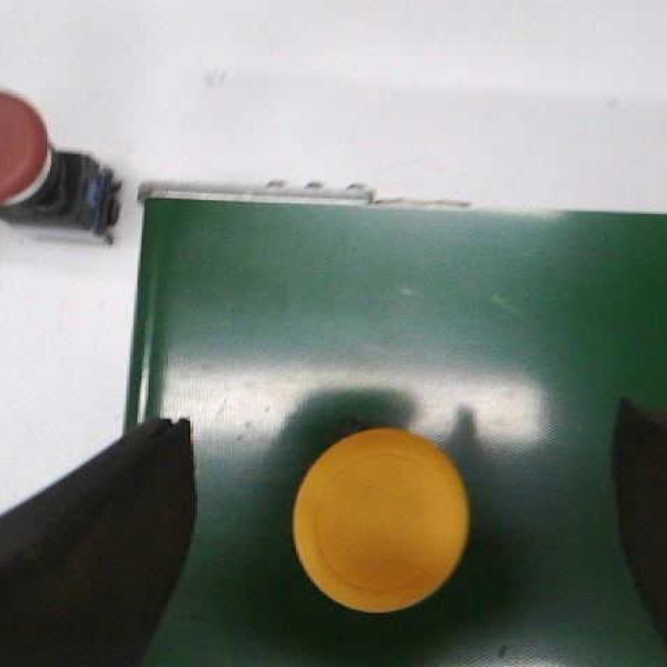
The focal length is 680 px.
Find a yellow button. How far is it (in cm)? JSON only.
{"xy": [381, 510], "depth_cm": 14.8}
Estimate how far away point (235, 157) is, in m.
0.30
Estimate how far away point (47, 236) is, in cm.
28.7
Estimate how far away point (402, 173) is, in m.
0.30
